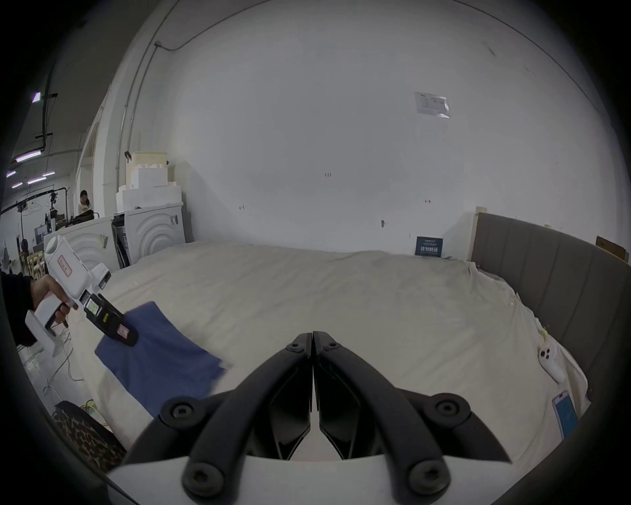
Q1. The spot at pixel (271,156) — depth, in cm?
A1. 112.5 cm, roughly.

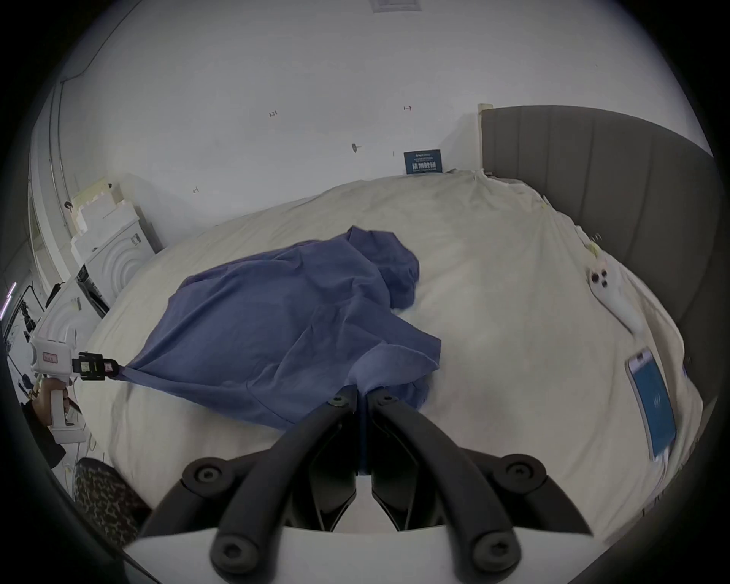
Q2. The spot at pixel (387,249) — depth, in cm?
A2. 34.8 cm, roughly.

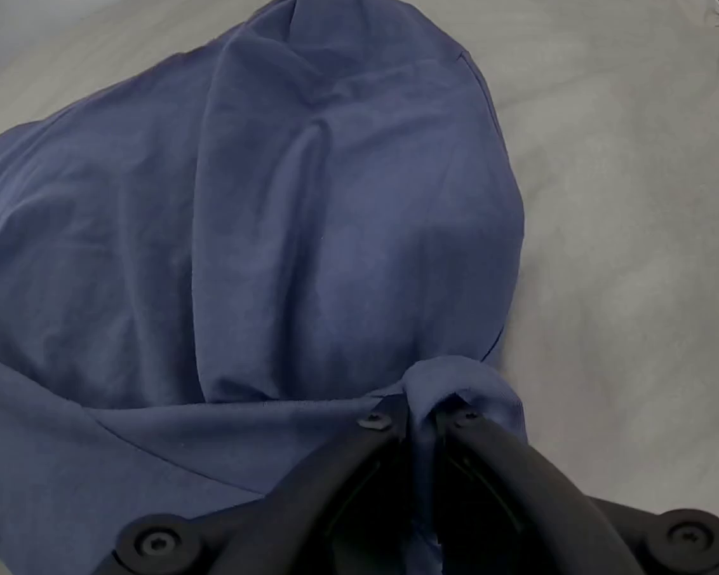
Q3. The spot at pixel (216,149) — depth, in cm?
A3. 15.3 cm, roughly.

